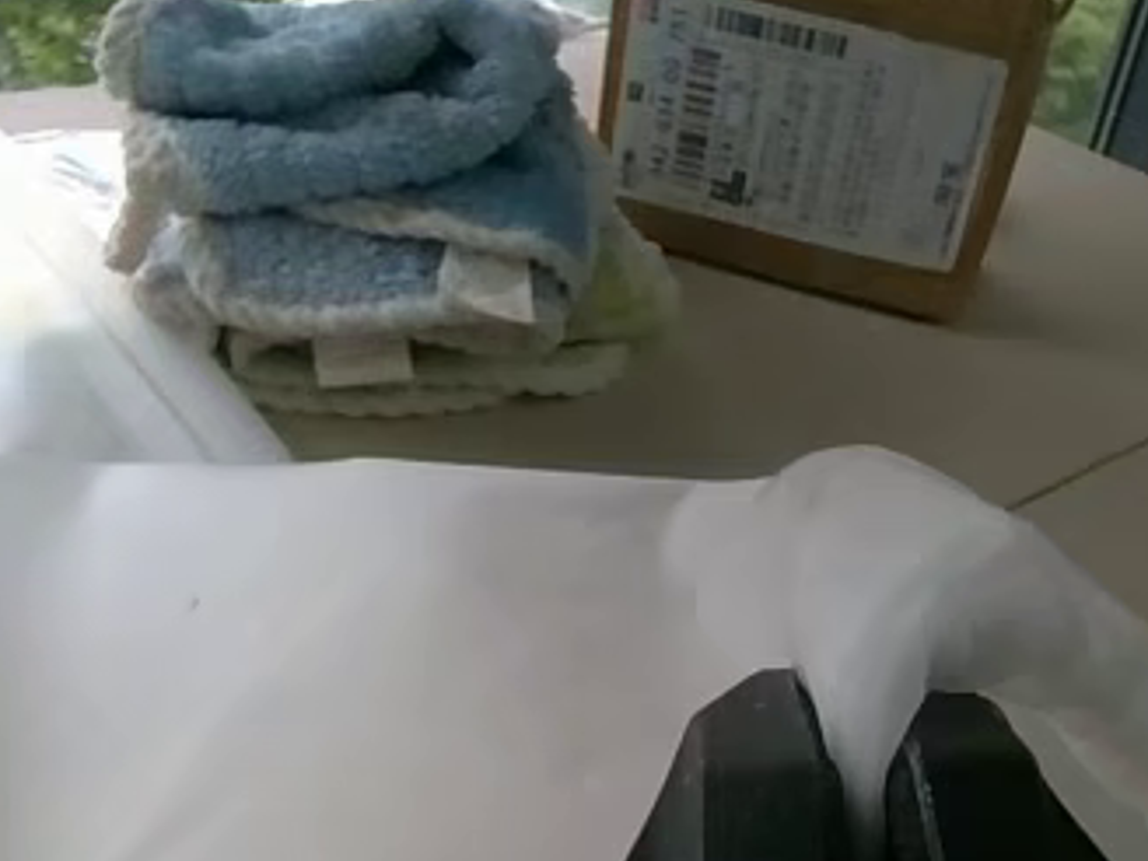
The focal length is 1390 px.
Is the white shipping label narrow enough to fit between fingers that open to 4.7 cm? No.
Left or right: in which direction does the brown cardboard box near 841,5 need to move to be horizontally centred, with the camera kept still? Left.
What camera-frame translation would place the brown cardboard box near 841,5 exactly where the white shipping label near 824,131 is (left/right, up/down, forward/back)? Left 0.4 cm; down 3.3 cm; forward 2.1 cm.
